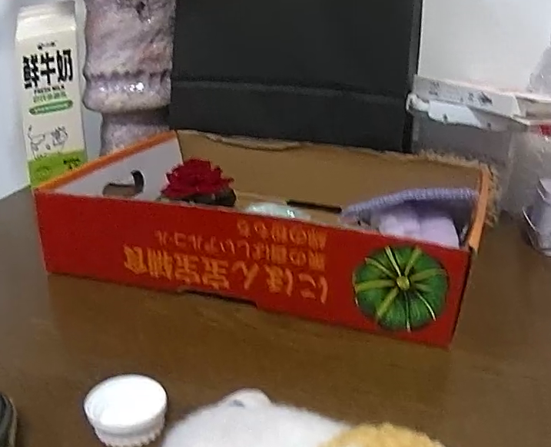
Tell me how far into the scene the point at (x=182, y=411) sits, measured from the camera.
Roughly 0.281 m from the viewpoint.
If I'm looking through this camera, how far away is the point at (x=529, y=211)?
Roughly 0.548 m.
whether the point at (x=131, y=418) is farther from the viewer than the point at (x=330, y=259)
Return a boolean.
False
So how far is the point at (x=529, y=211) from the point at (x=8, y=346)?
About 0.489 m, straight-line.
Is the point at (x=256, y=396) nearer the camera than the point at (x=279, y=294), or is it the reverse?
The nearer one is the point at (x=256, y=396).
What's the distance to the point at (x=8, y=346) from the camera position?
Somewhere near 0.342 m.
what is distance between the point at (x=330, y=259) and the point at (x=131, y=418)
Roughly 0.156 m.
